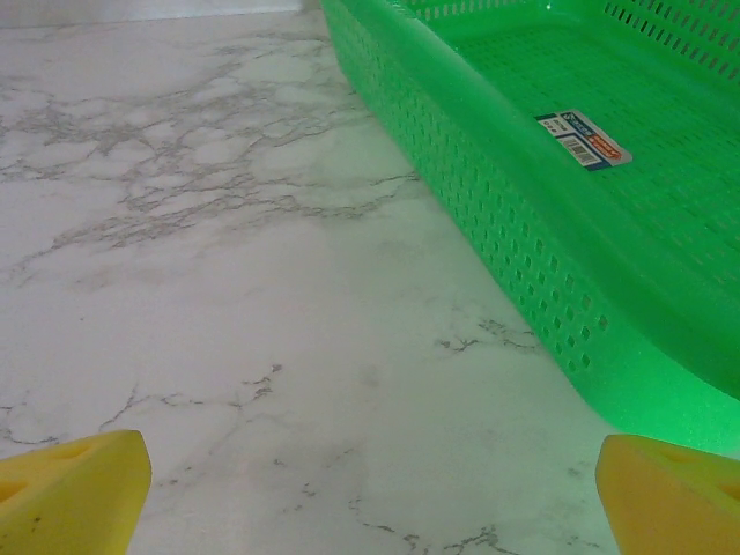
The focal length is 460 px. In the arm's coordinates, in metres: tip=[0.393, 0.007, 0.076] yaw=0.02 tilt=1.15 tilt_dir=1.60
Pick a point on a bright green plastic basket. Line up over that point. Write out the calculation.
Bright green plastic basket: pixel (618, 259)
Spot straight below the gripper: (377, 530)
Error right in the image ≈ 0.045 m
Error up in the image ≈ 0.023 m
Image right, in the arm's axes = (cos(yaw), sin(yaw)) = (cos(0.02), sin(0.02)) = (1.000, 0.020)
Image up, in the arm's axes = (-sin(yaw), cos(yaw)) = (-0.020, 1.000)
Move = error right × image right + error up × image up = 0.045 × (1.000, 0.020) + 0.023 × (-0.020, 1.000) = (0.045, 0.024) m
Goal = tip + move = (0.393, 0.007) + (0.045, 0.024) = (0.438, 0.031) m
Length of the move = √(0.045² + 0.024²) = 0.051 m
Lined up already (within 0.02 m)? 0.051 ≥ 0.02, so no
